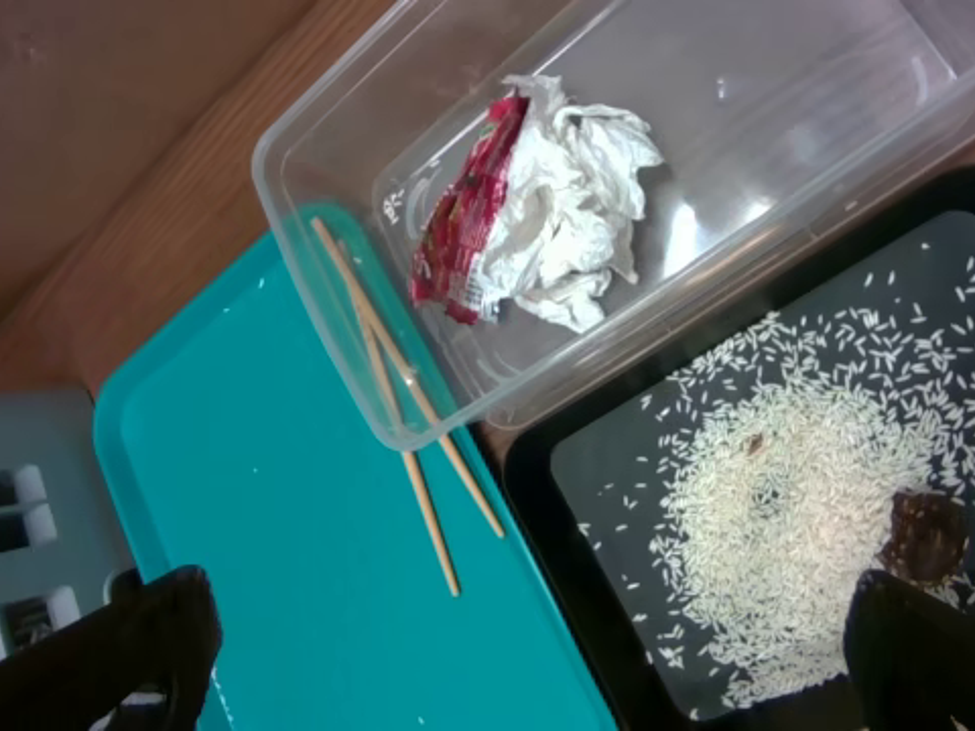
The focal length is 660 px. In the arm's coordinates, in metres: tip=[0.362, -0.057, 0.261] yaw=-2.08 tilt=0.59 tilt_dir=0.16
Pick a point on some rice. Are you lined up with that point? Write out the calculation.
Rice: at (776, 506)
Where the gripper would land: (728, 441)
Error right in the picture: about 0.024 m
Error up in the picture: about -0.030 m
Picture right, in the arm's axes = (cos(yaw), sin(yaw)) = (cos(-2.08), sin(-2.08)) = (-0.487, -0.873)
Picture up, in the arm's axes = (-sin(yaw), cos(yaw)) = (0.873, -0.487)
Move = error right * picture right + error up * picture up = 0.024 * (-0.487, -0.873) + (-0.030) * (0.873, -0.487) = (-0.038, -0.006) m
New position = tip + move = (0.362, -0.057) + (-0.038, -0.006) = (0.324, -0.063) m
Length of the move = sqrt((-0.038)^2 + (-0.006)^2) = 0.038 m
Lined up (within 0.02 m)? 0.038 >= 0.02, so no
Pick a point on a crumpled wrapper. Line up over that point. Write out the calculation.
Crumpled wrapper: at (535, 193)
Where the gripper would land: (728, 441)
Error right in the picture: about -0.090 m
Error up in the picture: about 0.127 m
Picture right, in the arm's axes = (cos(yaw), sin(yaw)) = (cos(-2.08), sin(-2.08)) = (-0.487, -0.873)
Picture up, in the arm's axes = (-sin(yaw), cos(yaw)) = (0.873, -0.487)
Move = error right * picture right + error up * picture up = -0.090 * (-0.487, -0.873) + 0.127 * (0.873, -0.487) = (0.155, 0.017) m
New position = tip + move = (0.362, -0.057) + (0.155, 0.017) = (0.517, -0.040) m
Length of the move = sqrt(0.155^2 + 0.017^2) = 0.156 m
Lined up to begin with (within 0.02 m)? 0.156 >= 0.02, so no
